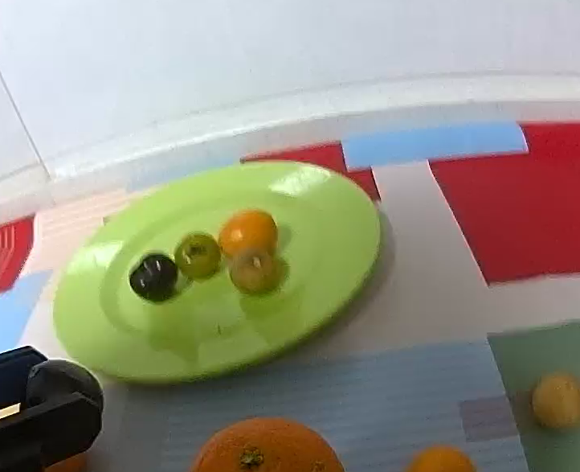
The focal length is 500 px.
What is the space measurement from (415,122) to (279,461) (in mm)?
357

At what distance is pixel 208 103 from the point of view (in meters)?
0.412

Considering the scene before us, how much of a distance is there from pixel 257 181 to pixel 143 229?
0.095 meters

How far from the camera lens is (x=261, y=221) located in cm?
30.7

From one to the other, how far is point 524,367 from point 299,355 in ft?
0.380

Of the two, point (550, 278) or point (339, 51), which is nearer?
point (550, 278)

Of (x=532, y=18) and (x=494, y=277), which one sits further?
(x=532, y=18)

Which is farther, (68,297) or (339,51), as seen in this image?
(339,51)

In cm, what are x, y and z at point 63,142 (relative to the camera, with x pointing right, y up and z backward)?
(-20.6, 9.7, -42.4)

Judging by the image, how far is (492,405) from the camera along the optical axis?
204 millimetres

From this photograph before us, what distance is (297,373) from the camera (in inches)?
9.44

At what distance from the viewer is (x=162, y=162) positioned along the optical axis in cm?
42.5

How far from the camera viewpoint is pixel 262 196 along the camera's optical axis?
0.372 meters

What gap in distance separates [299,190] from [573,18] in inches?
11.51

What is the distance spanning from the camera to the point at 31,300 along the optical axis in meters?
0.350

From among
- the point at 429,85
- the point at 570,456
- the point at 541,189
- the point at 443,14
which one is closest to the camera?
the point at 570,456

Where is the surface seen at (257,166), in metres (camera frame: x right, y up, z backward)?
(-0.025, 0.057, -0.396)

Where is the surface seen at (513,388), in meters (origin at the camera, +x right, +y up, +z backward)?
(0.107, -0.066, -0.208)

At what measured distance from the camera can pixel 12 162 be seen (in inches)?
16.94

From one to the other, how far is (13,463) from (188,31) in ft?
1.160

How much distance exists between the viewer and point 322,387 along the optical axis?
0.756 ft

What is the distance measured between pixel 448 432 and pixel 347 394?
5.2cm

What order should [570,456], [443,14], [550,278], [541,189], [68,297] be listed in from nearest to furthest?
1. [570,456]
2. [550,278]
3. [68,297]
4. [541,189]
5. [443,14]
